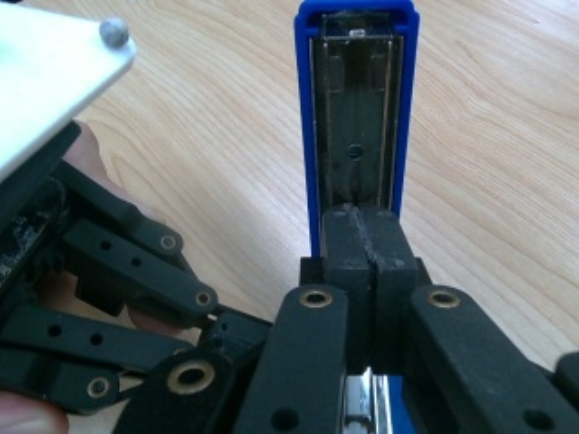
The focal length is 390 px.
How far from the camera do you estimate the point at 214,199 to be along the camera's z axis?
0.706 feet

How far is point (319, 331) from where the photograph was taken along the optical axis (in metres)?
0.061

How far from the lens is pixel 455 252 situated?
182 mm

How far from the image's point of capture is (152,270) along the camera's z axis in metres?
0.126

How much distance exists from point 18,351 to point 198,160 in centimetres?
14.9

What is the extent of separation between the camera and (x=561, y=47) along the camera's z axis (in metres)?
0.246

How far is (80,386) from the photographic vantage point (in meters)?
0.104

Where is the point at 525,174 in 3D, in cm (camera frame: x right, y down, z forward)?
(12.6, -2.3, 19.9)

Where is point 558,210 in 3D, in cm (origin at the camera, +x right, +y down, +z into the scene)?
(13.6, -0.3, 18.6)

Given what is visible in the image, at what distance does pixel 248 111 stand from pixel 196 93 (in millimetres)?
41

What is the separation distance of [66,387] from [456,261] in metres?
0.157

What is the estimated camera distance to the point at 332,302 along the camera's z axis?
68mm

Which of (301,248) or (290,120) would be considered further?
(290,120)

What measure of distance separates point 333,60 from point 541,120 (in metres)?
0.192

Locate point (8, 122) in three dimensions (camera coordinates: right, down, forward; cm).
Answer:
(-4.5, -1.5, 6.8)

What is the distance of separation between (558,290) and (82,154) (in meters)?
0.201

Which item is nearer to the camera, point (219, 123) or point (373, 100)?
point (373, 100)

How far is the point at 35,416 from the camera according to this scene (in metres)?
0.103

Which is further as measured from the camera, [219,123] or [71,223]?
[219,123]

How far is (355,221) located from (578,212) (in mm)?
159

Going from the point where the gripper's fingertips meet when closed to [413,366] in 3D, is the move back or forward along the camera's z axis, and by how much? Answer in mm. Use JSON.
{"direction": "back", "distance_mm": 40}

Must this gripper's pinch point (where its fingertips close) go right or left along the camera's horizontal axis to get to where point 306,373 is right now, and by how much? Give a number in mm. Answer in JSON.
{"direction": "left", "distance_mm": 17}

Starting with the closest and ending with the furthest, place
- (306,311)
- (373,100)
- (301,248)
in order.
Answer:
(306,311) < (373,100) < (301,248)

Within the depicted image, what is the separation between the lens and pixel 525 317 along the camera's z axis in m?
0.162

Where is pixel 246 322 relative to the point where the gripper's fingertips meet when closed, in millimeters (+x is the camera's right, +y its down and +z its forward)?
(-33, 29, 22)

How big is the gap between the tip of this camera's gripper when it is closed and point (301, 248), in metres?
0.084

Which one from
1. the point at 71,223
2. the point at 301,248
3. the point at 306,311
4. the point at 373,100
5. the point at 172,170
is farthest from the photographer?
the point at 172,170
